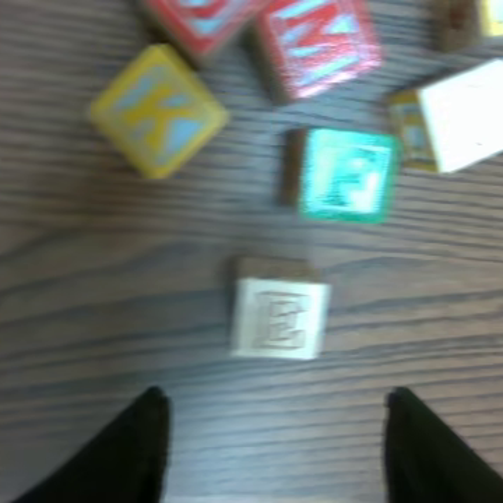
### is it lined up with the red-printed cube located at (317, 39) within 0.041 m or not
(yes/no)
No.

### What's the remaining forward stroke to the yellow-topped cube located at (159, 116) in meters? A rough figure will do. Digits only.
0.07

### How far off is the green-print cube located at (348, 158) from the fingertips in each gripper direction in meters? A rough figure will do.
right: 0.03 / up: 0.03 / forward: 0.07

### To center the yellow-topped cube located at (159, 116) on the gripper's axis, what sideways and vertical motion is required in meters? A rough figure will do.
left: 0.03 / up: 0.05

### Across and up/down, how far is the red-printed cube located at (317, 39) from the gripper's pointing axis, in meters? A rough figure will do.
right: 0.01 / up: 0.07

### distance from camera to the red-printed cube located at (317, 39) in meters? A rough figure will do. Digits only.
0.14

